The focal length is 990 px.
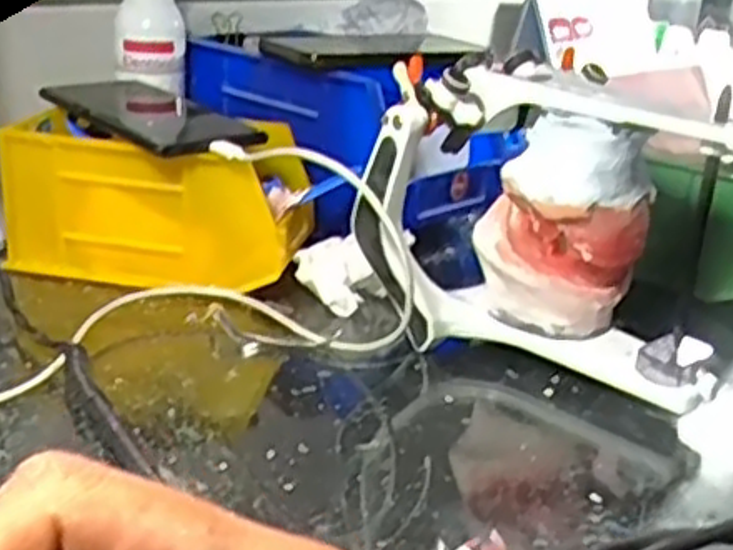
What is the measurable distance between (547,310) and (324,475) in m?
0.155

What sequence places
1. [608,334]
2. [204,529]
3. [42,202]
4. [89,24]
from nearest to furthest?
[204,529]
[608,334]
[42,202]
[89,24]

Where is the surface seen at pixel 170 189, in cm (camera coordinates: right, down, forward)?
(-11.1, -4.9, 56.4)

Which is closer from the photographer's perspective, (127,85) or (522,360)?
(522,360)

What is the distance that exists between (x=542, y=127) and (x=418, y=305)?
0.114 metres

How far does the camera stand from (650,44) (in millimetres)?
1127

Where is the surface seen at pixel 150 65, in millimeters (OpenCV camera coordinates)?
(-149, -145, 688)

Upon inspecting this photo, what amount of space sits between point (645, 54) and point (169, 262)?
74.1cm

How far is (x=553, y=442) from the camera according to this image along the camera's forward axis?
52.4 centimetres

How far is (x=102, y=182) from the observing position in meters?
0.573

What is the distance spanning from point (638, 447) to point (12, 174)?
0.380 m

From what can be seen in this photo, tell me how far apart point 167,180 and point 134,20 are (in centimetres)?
18.5

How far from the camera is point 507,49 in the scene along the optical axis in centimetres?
104.0

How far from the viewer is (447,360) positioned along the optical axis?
53.3 centimetres

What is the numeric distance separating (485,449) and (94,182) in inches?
10.64

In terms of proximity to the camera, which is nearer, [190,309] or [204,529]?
[204,529]

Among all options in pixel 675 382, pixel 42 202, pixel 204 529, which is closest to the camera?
pixel 204 529

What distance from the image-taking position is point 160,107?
0.707 metres

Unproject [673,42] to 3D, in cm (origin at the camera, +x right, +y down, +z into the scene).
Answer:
(33.8, -25.5, 107.8)

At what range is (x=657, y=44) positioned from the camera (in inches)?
43.59

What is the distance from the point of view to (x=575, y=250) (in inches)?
19.21

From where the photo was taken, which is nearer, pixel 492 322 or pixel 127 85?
pixel 492 322

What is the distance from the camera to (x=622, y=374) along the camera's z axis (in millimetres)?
484
